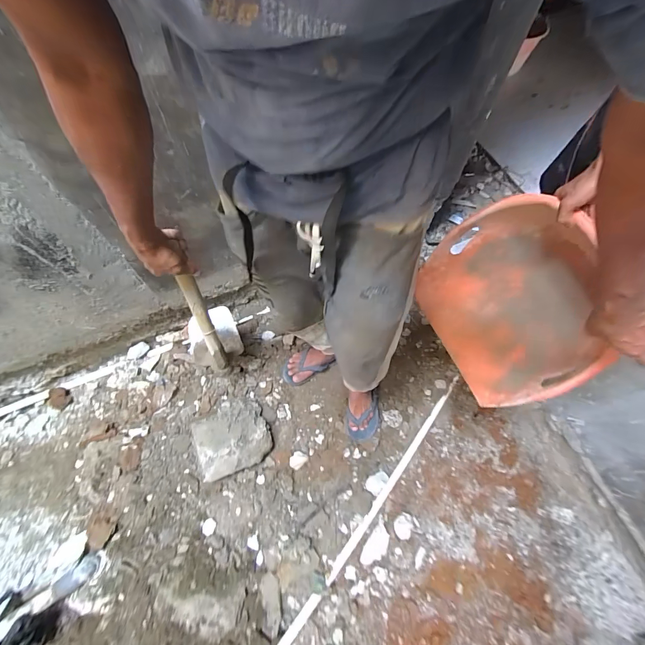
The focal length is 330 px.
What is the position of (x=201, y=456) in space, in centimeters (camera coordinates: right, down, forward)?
(-38.8, 43.1, 104.9)

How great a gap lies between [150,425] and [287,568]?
0.671 meters

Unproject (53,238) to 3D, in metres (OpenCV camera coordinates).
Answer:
(-0.586, -0.182, 0.713)

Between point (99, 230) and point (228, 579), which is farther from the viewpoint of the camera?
point (228, 579)

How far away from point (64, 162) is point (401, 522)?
4.234 ft

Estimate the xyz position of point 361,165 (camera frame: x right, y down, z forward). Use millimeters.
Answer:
(46, -188, 392)

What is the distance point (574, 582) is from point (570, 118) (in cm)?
203.5

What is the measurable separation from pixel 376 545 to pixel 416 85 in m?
1.203

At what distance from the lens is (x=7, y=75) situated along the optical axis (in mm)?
461

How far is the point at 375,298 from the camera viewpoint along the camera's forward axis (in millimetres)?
519

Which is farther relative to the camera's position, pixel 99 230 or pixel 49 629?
pixel 49 629

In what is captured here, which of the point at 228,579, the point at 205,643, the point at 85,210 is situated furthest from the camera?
the point at 228,579

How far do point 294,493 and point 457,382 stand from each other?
0.733 metres

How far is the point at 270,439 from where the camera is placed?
1137 mm

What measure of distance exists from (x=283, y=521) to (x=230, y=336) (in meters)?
0.635

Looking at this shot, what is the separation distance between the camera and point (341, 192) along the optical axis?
15.72 inches

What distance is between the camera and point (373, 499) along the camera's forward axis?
1086mm

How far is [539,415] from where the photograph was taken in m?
1.062

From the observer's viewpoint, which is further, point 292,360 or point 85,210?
point 292,360

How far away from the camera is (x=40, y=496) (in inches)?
46.53

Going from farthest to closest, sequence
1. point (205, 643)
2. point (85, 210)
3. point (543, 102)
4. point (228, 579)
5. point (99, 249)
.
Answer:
point (543, 102) > point (228, 579) > point (205, 643) > point (99, 249) > point (85, 210)

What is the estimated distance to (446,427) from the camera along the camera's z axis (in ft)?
3.967

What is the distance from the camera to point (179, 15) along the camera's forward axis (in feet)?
0.674
